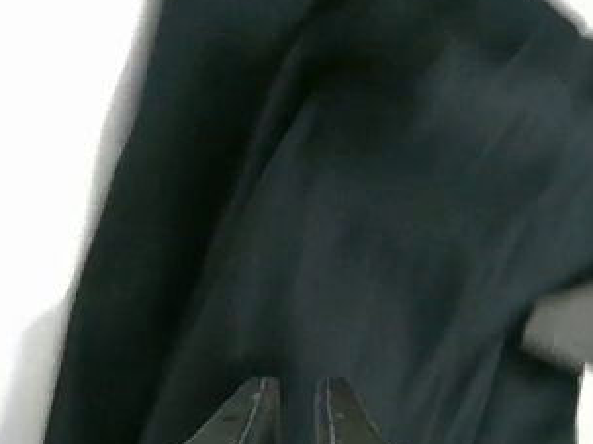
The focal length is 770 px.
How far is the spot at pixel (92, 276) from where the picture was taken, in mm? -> 176
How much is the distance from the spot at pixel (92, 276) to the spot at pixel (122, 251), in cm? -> 0.9
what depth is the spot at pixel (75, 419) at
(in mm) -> 177
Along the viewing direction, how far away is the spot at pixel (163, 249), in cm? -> 18.5
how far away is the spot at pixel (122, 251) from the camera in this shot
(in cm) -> 17.9
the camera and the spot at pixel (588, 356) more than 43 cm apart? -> No.
